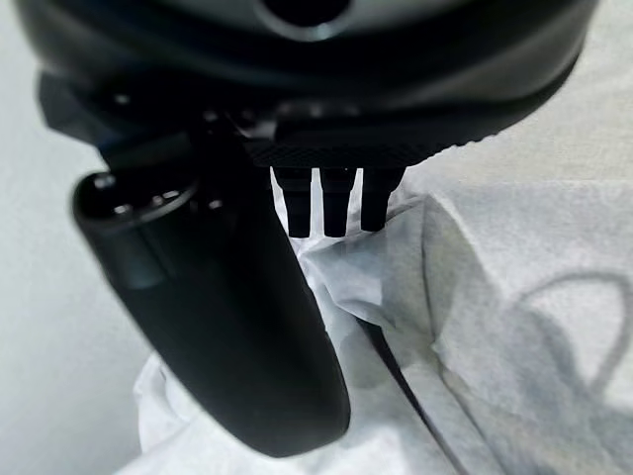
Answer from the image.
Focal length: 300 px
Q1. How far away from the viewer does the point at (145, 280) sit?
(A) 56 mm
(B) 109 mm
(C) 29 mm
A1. A

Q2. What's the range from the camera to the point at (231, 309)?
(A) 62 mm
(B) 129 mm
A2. A

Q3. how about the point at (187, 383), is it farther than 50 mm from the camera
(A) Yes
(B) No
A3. A

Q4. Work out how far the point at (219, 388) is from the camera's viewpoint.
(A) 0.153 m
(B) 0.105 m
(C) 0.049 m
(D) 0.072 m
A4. D

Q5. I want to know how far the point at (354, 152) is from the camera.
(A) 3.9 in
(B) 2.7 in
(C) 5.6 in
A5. B

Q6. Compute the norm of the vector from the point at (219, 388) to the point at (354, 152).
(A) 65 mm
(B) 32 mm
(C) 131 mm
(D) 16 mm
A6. A

